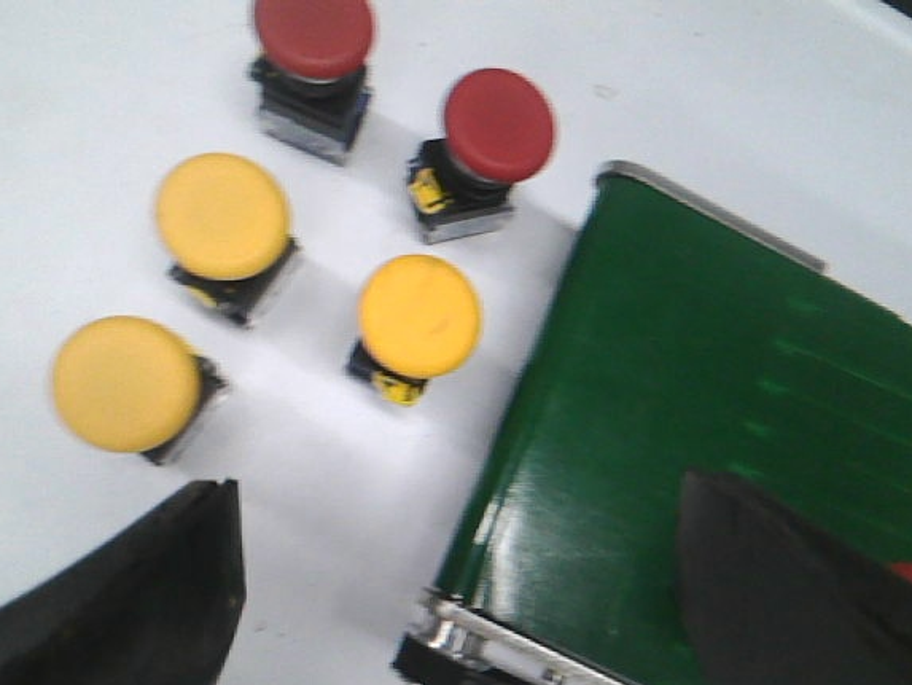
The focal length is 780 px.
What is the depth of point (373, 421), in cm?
30.0
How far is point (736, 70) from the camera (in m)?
0.358
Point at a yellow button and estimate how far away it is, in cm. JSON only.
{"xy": [128, 378], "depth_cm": 21.6}
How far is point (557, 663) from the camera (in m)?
0.230
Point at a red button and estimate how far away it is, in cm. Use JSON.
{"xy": [498, 120], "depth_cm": 24.9}
